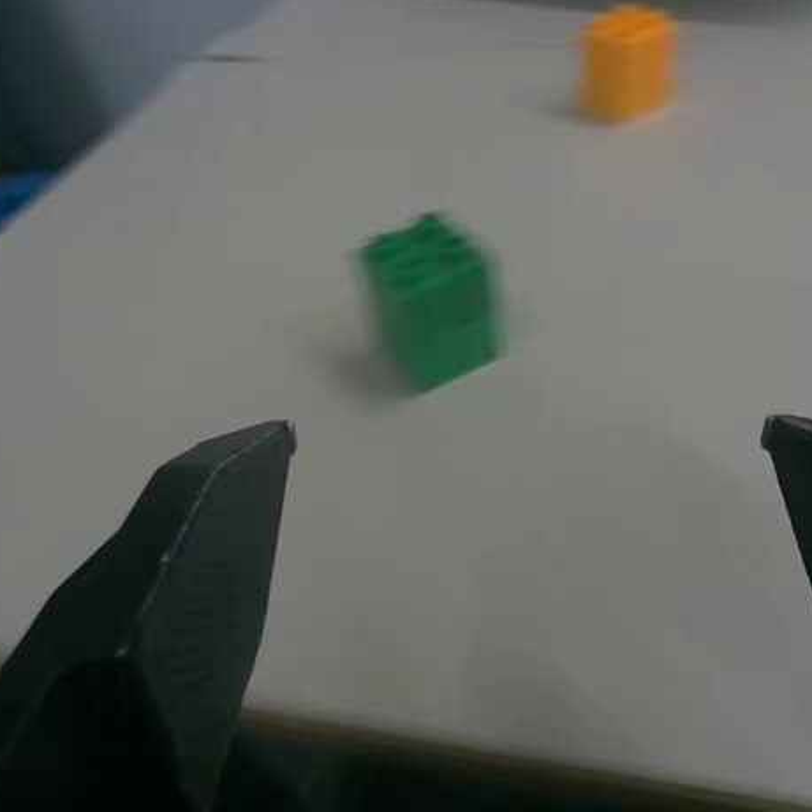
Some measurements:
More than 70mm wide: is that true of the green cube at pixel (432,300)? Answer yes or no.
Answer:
No.
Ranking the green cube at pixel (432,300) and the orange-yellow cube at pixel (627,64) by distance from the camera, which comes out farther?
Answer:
orange-yellow cube
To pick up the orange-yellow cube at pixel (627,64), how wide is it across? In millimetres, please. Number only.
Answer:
44
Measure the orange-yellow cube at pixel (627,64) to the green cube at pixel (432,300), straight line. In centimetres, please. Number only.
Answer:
19.5
